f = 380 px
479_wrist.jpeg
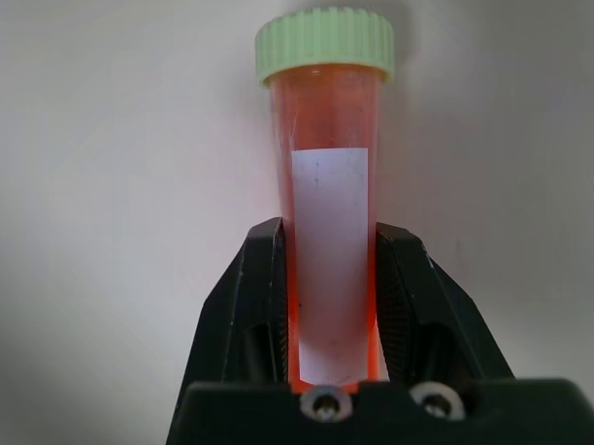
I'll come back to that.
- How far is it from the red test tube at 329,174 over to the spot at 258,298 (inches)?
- 1.3 inches
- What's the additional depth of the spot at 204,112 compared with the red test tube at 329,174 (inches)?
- 1.5 inches
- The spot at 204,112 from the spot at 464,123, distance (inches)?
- 3.1 inches
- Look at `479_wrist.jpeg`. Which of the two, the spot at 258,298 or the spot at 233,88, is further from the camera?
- The spot at 233,88
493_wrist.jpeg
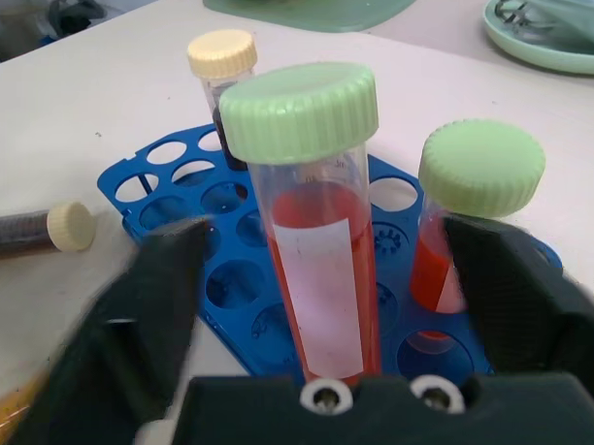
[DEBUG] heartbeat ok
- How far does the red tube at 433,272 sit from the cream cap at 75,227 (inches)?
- 8.7 inches
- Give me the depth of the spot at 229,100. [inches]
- 3.2 inches
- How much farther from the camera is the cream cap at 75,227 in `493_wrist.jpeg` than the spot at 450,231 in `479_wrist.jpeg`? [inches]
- 5.3 inches
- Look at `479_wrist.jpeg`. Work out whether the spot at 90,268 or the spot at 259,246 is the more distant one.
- The spot at 90,268
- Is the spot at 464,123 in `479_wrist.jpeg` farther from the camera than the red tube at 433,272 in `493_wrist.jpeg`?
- No
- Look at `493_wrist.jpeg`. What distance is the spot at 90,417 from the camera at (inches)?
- 2.3 inches
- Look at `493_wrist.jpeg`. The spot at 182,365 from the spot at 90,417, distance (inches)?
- 0.9 inches
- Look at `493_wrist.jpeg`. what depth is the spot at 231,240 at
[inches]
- 7.6 inches
